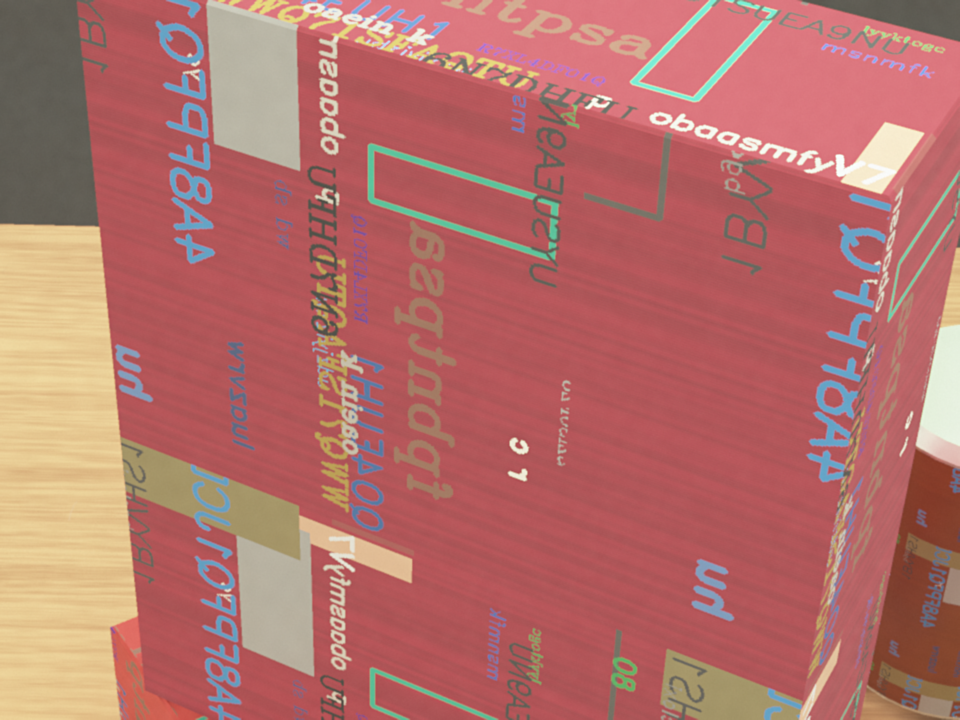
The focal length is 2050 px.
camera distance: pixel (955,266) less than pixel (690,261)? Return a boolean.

false

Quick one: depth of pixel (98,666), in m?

0.672 metres

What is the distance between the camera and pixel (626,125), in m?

0.366 metres

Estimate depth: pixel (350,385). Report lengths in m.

0.435 metres

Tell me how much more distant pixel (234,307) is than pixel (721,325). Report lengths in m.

0.060 metres

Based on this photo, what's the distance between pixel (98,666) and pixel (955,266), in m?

0.408 metres

